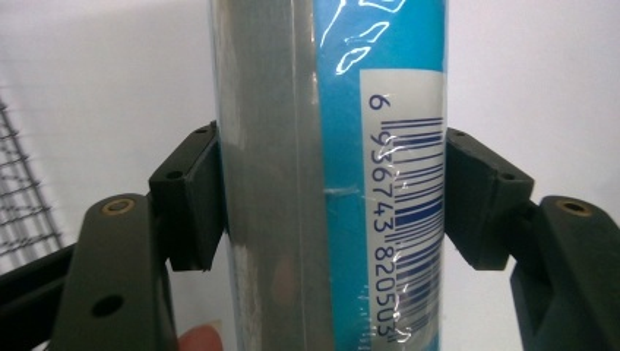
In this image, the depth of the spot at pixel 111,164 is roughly 16.4 cm.
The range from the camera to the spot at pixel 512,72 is 26.8 cm.
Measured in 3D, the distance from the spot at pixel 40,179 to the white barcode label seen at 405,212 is 17.3 cm.
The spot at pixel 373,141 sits 7.0 cm from the camera.
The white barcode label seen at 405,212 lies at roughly 7.4 cm from the camera.
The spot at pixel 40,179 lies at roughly 15.4 cm from the camera.
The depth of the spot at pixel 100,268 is 5.7 cm.
